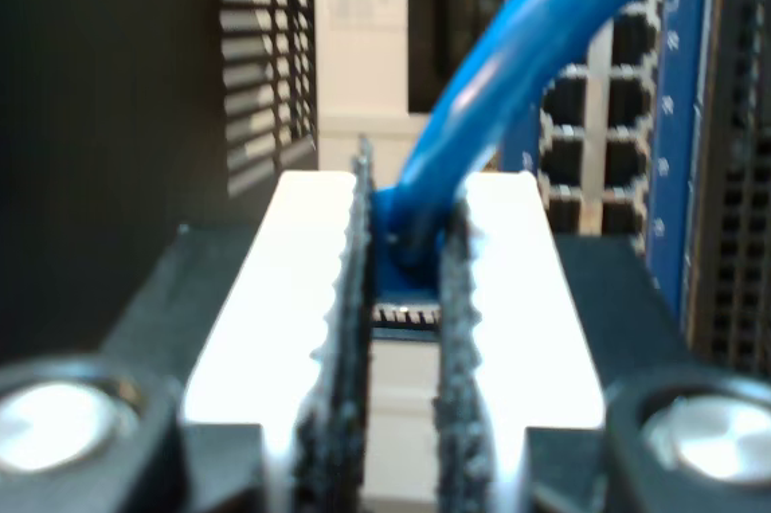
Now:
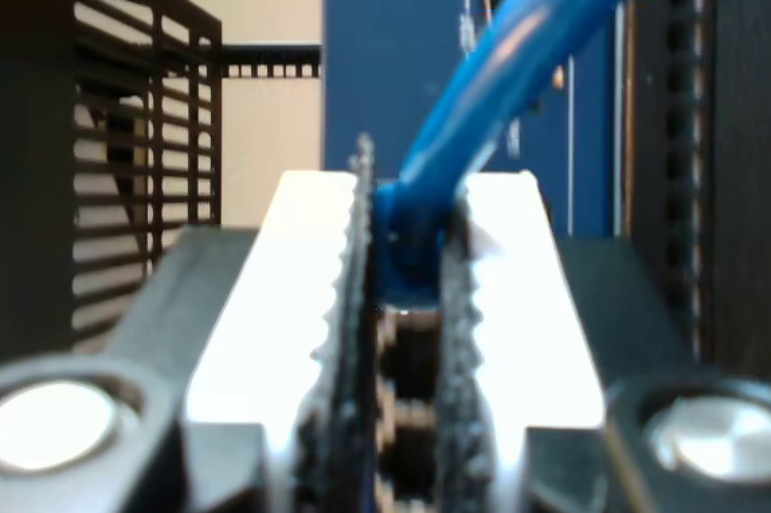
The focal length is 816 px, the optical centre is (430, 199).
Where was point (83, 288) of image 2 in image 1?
[231, 75]
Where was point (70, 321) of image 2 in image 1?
[224, 102]
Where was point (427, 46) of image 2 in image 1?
out of view
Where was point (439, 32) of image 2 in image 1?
out of view
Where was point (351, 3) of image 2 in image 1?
out of view
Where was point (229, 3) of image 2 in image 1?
out of view
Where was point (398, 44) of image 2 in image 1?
out of view
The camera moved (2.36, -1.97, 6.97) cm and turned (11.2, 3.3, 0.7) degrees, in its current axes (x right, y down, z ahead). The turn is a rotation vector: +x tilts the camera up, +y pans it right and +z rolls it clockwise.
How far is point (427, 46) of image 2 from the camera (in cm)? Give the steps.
Same point in image 1: out of view, so can't triangulate
Depth ≈ 12.7 cm
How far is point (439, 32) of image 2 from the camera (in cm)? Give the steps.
Same point in image 1: out of view, so can't triangulate
Depth ≈ 12.7 cm
